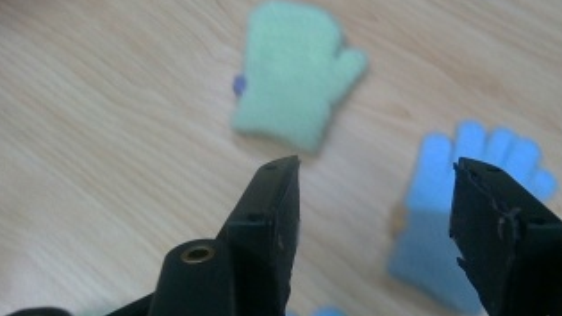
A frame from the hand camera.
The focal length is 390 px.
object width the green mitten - 7.5 cm.
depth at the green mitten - 24.7 cm.
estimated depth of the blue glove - 23.2 cm.
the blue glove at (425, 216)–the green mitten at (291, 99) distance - 11.1 cm.
